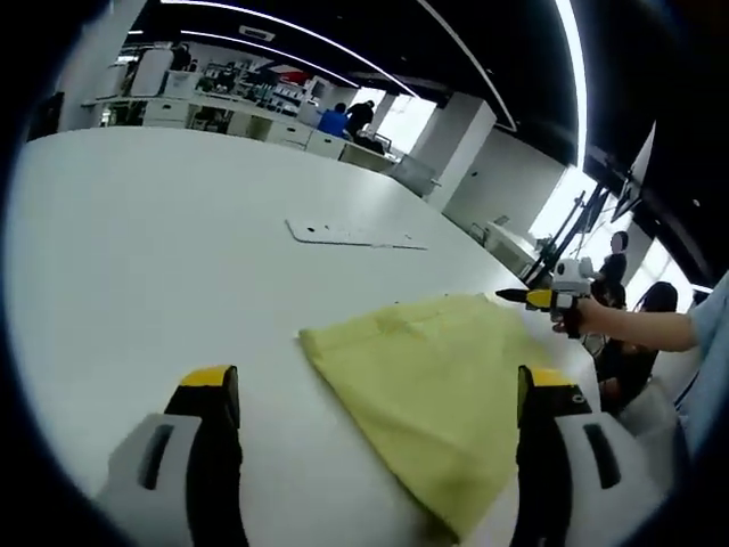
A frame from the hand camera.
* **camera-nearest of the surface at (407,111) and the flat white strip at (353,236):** The flat white strip at (353,236).
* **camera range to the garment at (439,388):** 0.2 m.
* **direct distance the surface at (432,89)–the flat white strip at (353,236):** 5.3 m.
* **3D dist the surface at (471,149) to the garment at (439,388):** 4.4 m.
